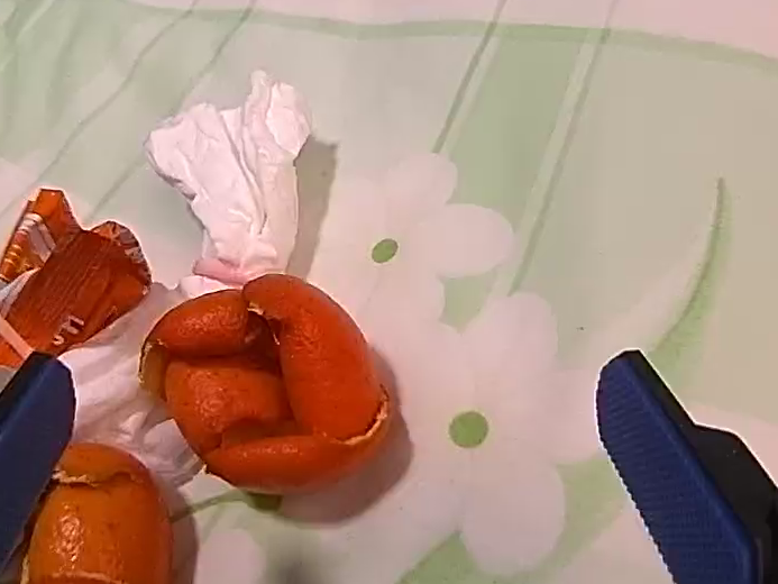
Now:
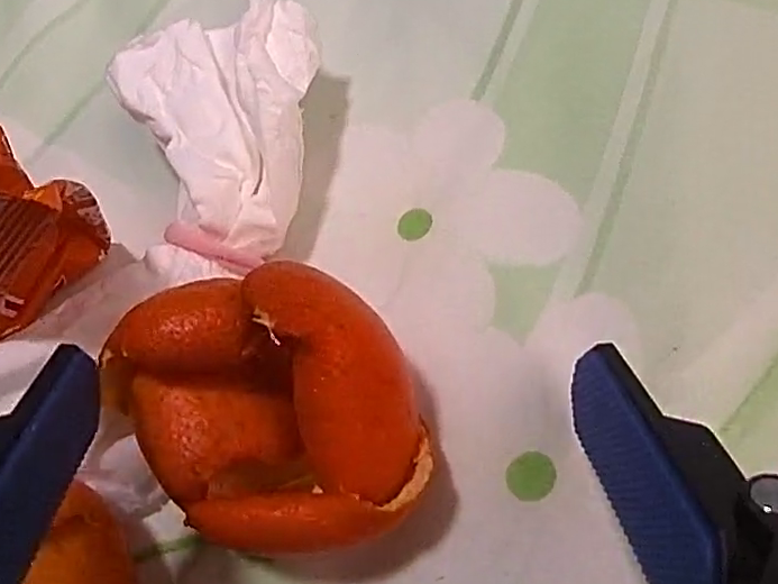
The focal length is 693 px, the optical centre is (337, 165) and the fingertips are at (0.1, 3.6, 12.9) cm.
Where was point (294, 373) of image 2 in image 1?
[279, 348]
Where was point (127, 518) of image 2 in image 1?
[166, 485]
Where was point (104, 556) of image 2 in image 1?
[146, 506]
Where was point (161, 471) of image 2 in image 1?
[188, 430]
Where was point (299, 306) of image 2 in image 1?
[280, 298]
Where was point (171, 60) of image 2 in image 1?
[193, 135]
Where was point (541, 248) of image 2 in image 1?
[482, 261]
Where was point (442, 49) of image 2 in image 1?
[411, 113]
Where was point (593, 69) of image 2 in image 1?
[528, 118]
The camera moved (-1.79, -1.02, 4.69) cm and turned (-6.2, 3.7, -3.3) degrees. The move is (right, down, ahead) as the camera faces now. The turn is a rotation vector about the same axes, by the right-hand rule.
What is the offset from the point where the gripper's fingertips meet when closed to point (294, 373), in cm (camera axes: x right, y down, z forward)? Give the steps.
Same point in image 1: (279, 348)
Lens distortion: small
With the camera's turn undone = (279, 348) rotated by (6.2, -3.7, 3.3) degrees = (227, 266)
Shift in y = 266 - 373 = -107 px
Pixels from centre = 266 - 165 = 101 px
Depth = (focal length × move down - pixels from centre × move ahead) / shift = (693 × (-1.02) - 101 × 4.69) / (-107) = (-706.86 - 473.69) / (-107) = -1180.55 / (-107) = 11.0 cm
Right of the camera = (x - centre x) × depth / focal length = (294 - 337) × 11.0 / 693 = -0.7 cm
Down from the camera = (y - centre y) × depth / focal length = (373 - 165) × 11.0 / 693 = 3.3 cm
Offset = (right, down, depth) - fingertips = (-0.7, 3.3, 11.0) - (0.1, 3.6, 12.9) = (-0.8, -0.3, -1.9) cm
Between the fingers? yes
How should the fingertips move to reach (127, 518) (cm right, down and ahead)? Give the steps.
Same point in image 1: (166, 485)
Lens distortion: large, but it has little effect on this depth
With the camera's turn undone = (166, 485) rotated by (6.2, -3.7, 3.3) degrees = (110, 392)
Shift in y = 392 - 518 = -126 px
Pixels from centre = 392 - 165 = 227 px
Depth = (focal length × move down - pixels from centre × move ahead) / shift = (693 × (-1.02) - 227 × 4.69) / (-126) = (-706.86 - 1064.63) / (-126) = -1771.49 / (-126) = 14.1 cm
Right of the camera ≈ -4.9 cm
Down from the camera ≈ 8.3 cm
Offset = (right, down, depth) - fingertips = (-4.9, 8.3, 14.1) - (0.1, 3.6, 12.9) = (-5.0, 4.7, 1.2) cm
Between the fingers? no
